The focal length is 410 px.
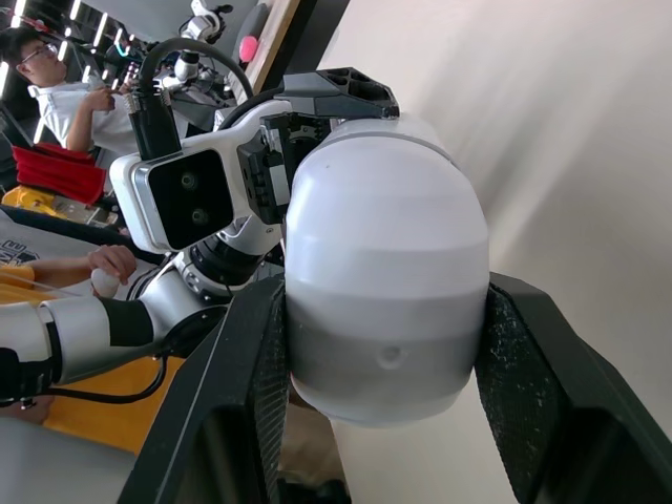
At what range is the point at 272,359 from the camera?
7.2 centimetres

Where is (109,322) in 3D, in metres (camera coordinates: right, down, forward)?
(-0.186, 0.057, 0.330)

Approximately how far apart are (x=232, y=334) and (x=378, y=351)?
28mm

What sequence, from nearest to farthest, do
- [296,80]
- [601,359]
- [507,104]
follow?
[601,359] < [296,80] < [507,104]

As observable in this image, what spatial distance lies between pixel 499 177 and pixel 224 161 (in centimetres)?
13.9

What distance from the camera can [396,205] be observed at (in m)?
0.08

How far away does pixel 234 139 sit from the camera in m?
0.19

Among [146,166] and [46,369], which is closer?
[146,166]

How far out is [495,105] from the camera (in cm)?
23.5

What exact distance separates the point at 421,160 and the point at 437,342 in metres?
0.04

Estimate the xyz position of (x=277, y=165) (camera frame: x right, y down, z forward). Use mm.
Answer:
(-27, -39, 180)

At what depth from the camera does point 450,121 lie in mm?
271

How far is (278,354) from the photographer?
0.08 meters

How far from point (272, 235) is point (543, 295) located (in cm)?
24.5

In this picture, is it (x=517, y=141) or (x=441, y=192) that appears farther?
(x=517, y=141)

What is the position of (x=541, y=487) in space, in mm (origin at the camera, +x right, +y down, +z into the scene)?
(33, 38, 65)

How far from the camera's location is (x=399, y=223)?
0.251 ft

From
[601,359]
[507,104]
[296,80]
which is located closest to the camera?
[601,359]

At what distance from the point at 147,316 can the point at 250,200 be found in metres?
0.21

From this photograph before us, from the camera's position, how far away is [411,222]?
0.252 ft

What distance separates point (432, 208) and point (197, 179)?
136mm

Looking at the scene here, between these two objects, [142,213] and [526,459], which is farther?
[142,213]

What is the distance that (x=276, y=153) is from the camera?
178 mm
